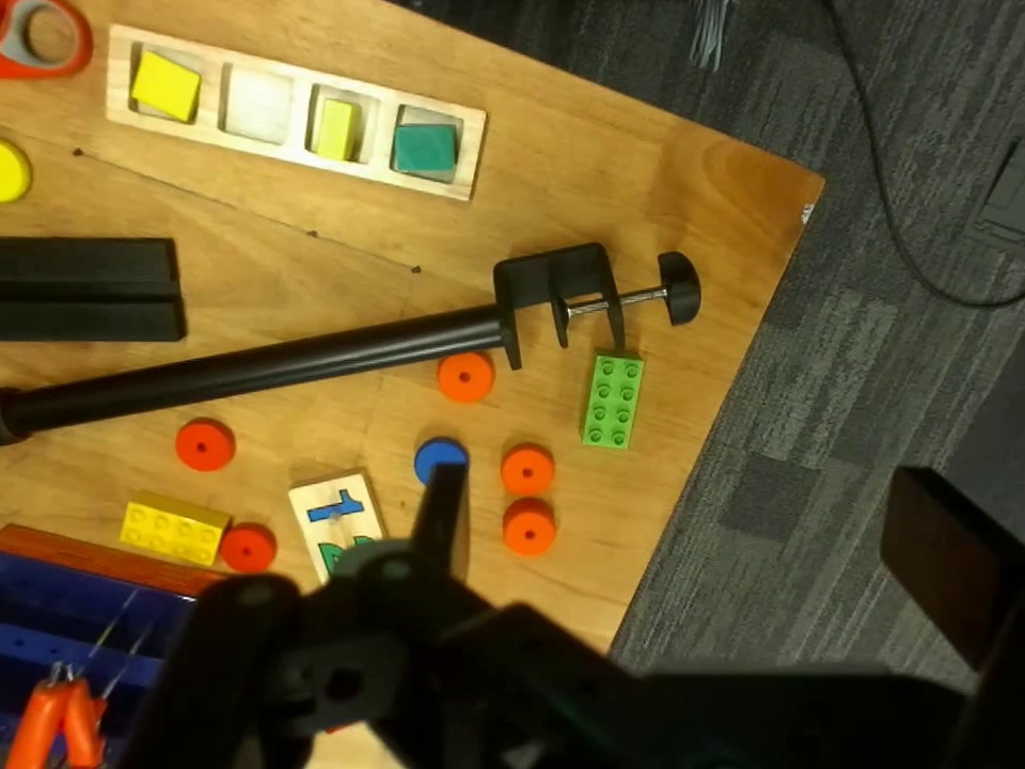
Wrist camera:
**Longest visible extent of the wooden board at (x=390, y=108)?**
21.7 cm.

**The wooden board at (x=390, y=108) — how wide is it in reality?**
5.4 cm.

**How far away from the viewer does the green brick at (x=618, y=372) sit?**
51.5 cm.

